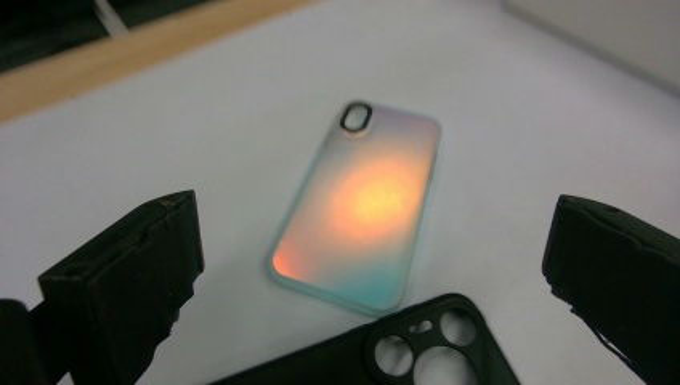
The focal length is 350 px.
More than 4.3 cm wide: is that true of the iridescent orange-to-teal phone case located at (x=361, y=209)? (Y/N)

Y

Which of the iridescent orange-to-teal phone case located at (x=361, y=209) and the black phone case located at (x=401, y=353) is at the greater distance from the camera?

The iridescent orange-to-teal phone case sits farther back.

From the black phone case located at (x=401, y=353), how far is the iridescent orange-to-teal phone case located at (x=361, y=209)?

Just about 9 cm.

